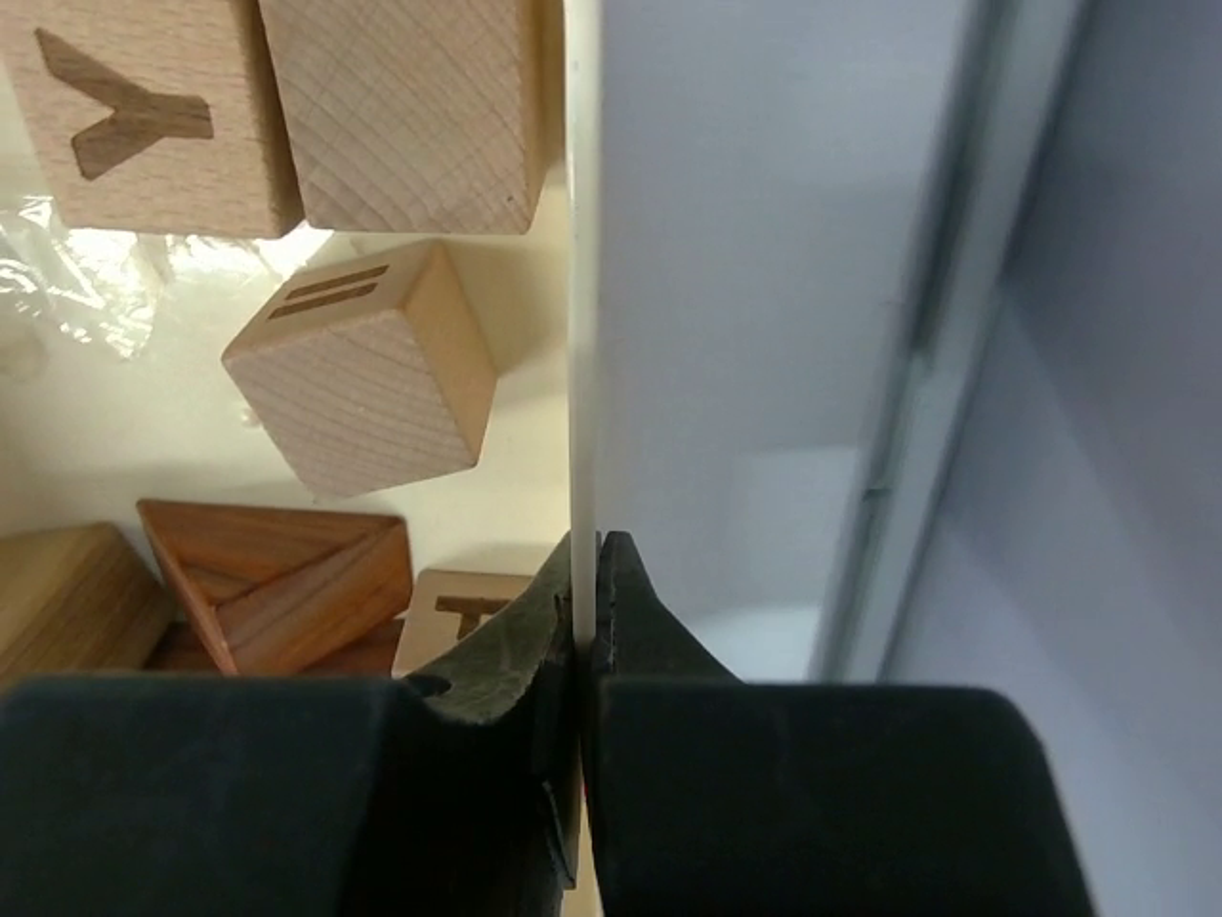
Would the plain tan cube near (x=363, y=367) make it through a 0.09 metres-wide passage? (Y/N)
Y

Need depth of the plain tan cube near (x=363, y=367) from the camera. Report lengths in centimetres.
Estimated at 12.6 centimetres.

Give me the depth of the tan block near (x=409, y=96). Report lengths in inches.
Looks like 3.9 inches.

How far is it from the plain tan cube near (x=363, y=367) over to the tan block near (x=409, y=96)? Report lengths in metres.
approx 0.045 metres

